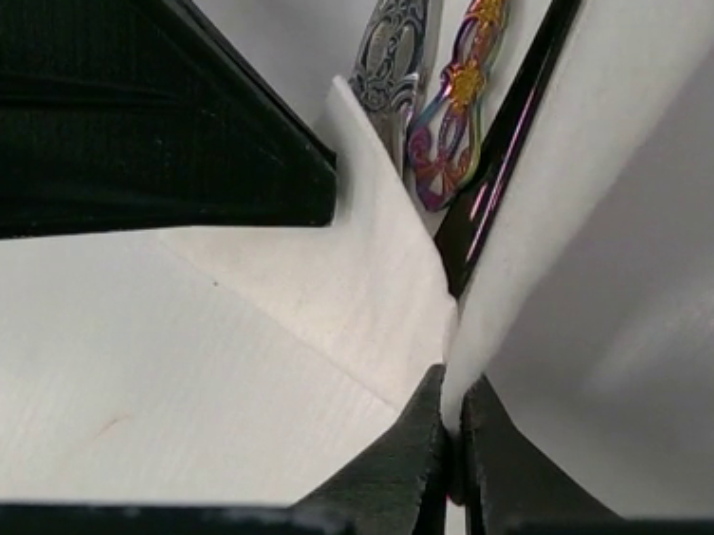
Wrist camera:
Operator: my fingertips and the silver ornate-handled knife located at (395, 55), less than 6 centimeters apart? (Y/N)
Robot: N.
